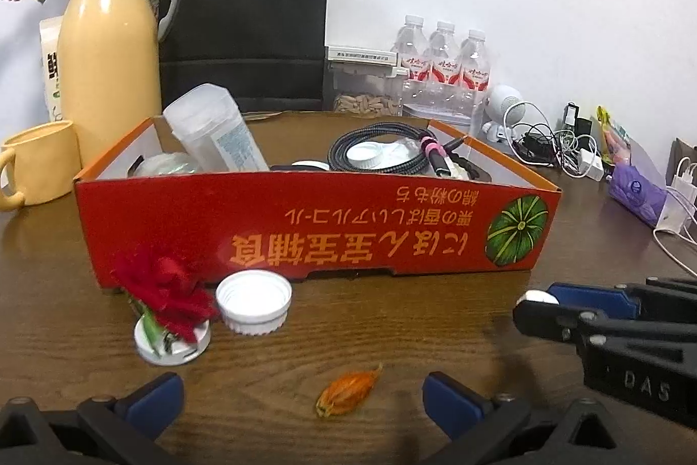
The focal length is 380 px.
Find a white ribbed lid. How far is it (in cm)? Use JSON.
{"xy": [255, 300], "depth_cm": 20.1}
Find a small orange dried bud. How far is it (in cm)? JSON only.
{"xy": [346, 393], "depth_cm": 16.1}
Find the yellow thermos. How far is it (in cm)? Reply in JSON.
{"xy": [106, 66], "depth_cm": 34.8}
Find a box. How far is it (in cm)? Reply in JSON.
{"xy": [316, 227], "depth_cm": 21.3}
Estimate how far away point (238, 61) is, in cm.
49.0
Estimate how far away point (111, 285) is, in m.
0.213
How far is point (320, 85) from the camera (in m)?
0.511
